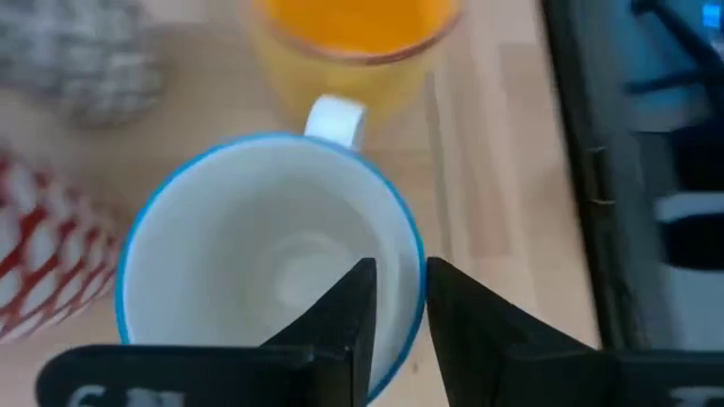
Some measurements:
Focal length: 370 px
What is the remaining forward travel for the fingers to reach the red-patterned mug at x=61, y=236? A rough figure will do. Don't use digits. Two centimetres.
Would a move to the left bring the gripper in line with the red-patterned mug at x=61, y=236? Yes.
